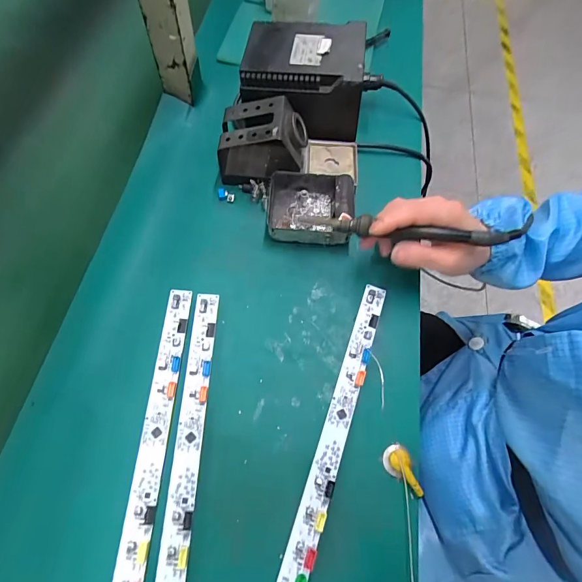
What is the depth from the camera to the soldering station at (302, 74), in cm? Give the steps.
Edges: (239, 81), (363, 81)
True size across the line of sight ≈ 15.1 cm
Size in the image = 363 - 239 = 124 px
Focal length ≈ 370 px
Distance = focal length * true size / size in the image = 370 * 15.1 / 124 = 45.1 cm
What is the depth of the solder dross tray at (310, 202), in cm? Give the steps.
Edges: (267, 208), (355, 208)
True size across the line of sight ≈ 9.8 cm
Size in the image = 355 - 267 = 88 px
Distance = focal length * true size / size in the image = 370 * 9.8 / 88 = 41.2 cm
